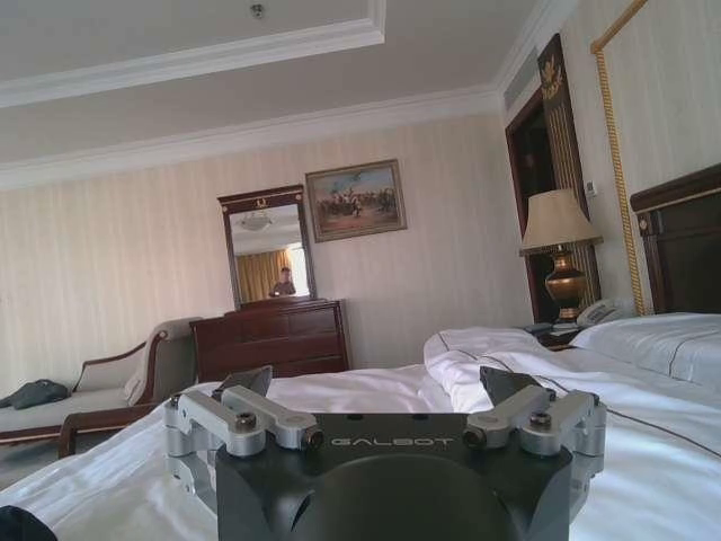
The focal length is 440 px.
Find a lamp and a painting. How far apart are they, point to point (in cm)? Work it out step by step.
Lamp: pixel (557, 225), depth ≈ 231.3 cm
Painting: pixel (356, 200), depth ≈ 372.1 cm
Difference across the image ≈ 111.3 cm
Depth difference = 372.1 - 231.3 = 140.8 cm
Total distance = √(difference across the image² + depth difference²) = √(111.3² + 140.8²) = 179.5 cm
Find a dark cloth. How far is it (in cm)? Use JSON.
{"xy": [43, 391], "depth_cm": 334.9}
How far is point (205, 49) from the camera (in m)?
2.771
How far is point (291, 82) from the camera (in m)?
3.137
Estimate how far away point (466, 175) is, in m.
3.681
